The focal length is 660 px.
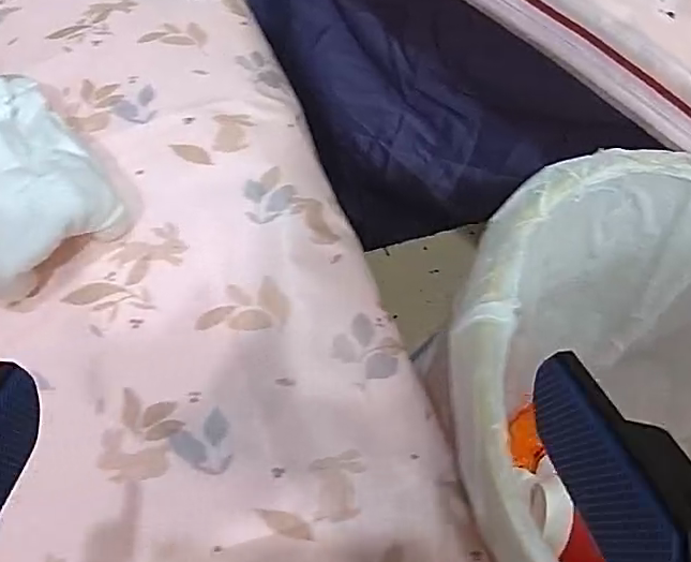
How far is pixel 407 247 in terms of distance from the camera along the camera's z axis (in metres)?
0.570

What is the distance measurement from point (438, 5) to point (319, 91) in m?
0.223

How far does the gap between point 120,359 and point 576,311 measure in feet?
0.904

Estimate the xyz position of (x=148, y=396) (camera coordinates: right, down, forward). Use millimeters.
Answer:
(-68, 42, 223)

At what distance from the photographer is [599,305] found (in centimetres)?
38.9

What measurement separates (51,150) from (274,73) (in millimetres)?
130

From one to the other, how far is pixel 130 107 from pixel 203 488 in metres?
0.173

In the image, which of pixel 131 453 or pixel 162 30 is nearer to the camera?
pixel 131 453

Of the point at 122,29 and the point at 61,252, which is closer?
the point at 61,252

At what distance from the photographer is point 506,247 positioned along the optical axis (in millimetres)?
256

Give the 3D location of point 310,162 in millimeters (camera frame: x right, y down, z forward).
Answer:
(-15, -52, 288)

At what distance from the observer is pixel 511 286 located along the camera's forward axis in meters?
0.249

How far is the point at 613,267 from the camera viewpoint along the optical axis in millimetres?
361

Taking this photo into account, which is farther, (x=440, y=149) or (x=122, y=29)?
(x=440, y=149)

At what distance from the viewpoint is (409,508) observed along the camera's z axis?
214mm

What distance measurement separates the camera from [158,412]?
221 mm

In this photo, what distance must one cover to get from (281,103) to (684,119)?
214 mm

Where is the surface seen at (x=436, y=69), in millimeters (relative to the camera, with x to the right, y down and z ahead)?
(91, -203, 615)

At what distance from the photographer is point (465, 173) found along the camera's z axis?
69.9 centimetres

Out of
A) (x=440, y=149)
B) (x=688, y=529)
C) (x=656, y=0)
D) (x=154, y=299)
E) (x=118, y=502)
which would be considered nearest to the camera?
(x=688, y=529)

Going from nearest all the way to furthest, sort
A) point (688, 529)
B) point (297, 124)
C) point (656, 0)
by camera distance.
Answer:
point (688, 529) < point (297, 124) < point (656, 0)

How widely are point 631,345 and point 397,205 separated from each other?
1.347 ft

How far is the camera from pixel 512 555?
0.200m
